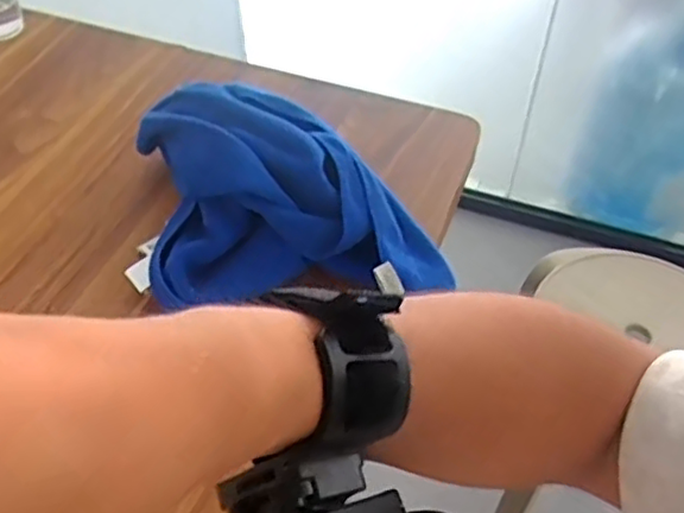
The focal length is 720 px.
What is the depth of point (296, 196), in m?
0.480
